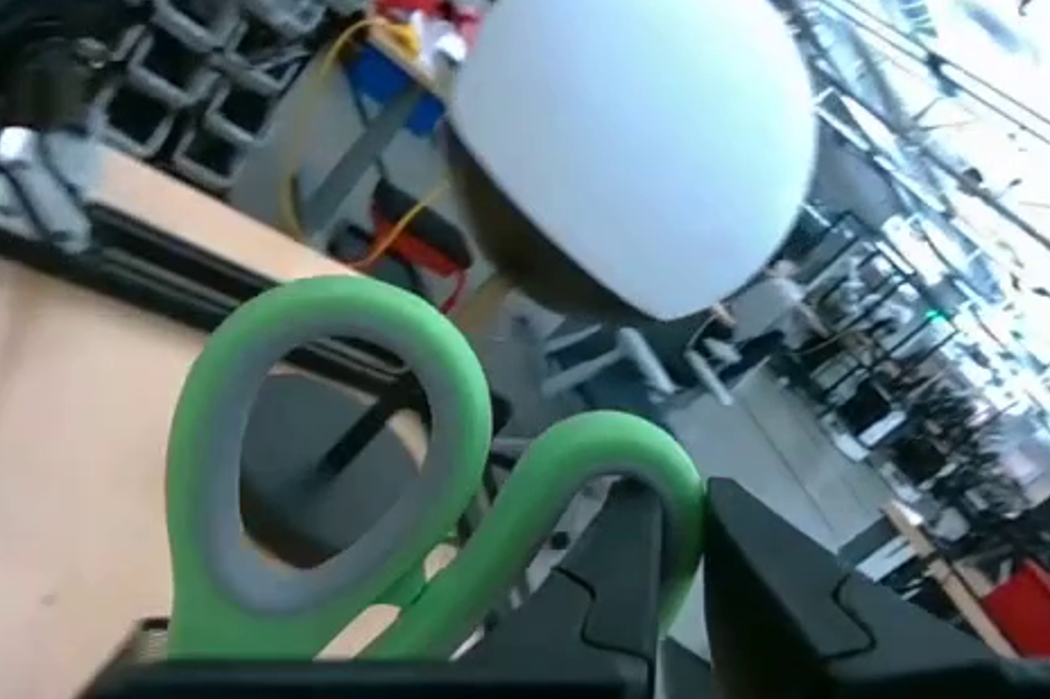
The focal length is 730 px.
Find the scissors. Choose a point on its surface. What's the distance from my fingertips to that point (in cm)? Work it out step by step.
Where the fingertips would meet: pixel (675, 505), depth ≈ 10.9 cm
Scissors: pixel (256, 611), depth ≈ 9.6 cm
Forward = object depth − fingertip depth = 9.6 − 10.9 = -1.3 cm
Right of the fingertips ≈ -5.6 cm
Down from the fingertips ≈ 1.2 cm
Total distance = √(forward² + right² + down²) = √((-1.3)² + (-5.6)² + 1.2²) = 5.9 cm
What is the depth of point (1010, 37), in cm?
427.8
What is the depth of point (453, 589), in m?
0.10
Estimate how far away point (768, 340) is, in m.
3.34
